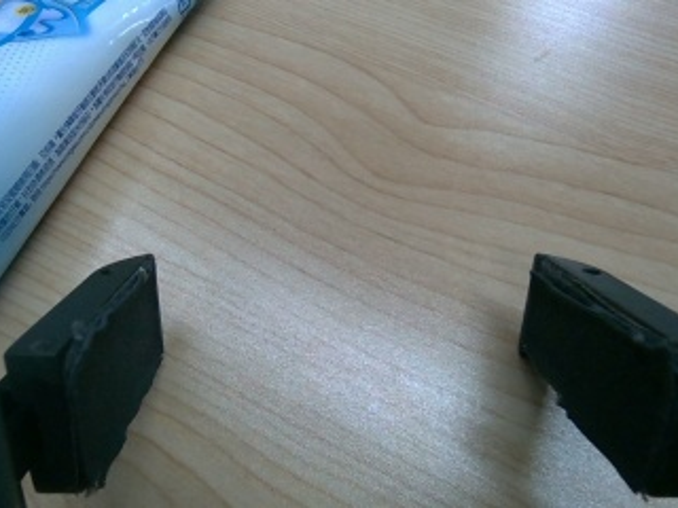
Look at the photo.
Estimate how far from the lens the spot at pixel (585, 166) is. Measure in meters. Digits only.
0.134
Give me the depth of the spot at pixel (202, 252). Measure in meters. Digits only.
0.113
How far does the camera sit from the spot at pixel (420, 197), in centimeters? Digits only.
12.5
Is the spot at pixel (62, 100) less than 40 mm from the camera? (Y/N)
N
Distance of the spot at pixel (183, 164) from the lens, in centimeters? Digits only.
12.6
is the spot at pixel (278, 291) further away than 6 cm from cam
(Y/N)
Y
